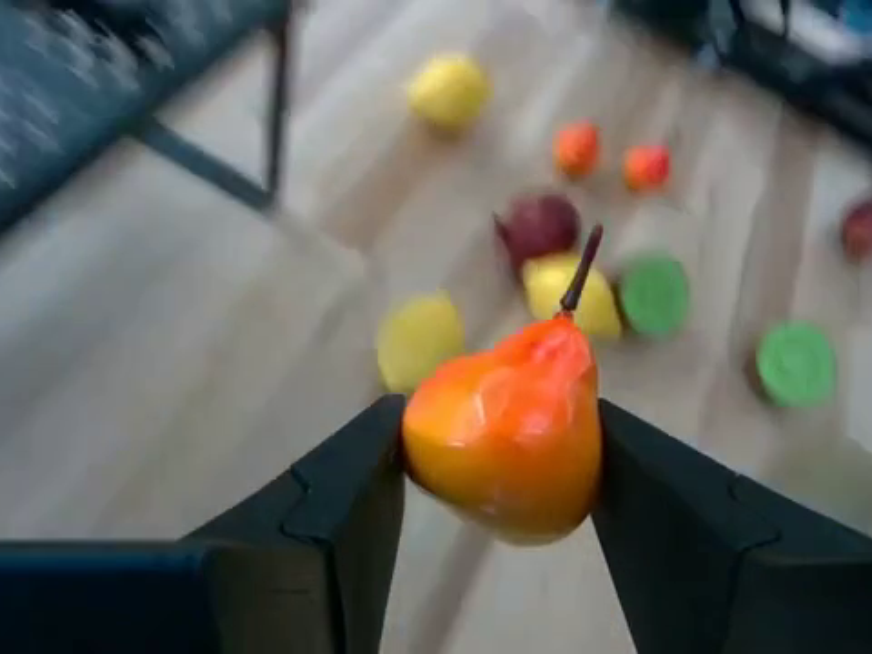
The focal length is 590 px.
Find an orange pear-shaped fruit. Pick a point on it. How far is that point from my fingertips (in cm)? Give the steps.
Where the fingertips would meet: pixel (494, 435), depth ≈ 11.0 cm
Orange pear-shaped fruit: pixel (505, 440), depth ≈ 8.3 cm
Ahead = object depth − fingertip depth = 8.3 − 11.0 = -2.7 cm
Right of the fingertips ≈ -0.1 cm
Down from the fingertips ≈ -0.4 cm
Distance = √(ahead² + right² + down²) = √((-2.7)² + (-0.1)² + (-0.4)²) = 2.7 cm
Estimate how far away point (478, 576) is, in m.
0.274
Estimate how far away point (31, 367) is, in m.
0.265
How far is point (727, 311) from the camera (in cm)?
40.1
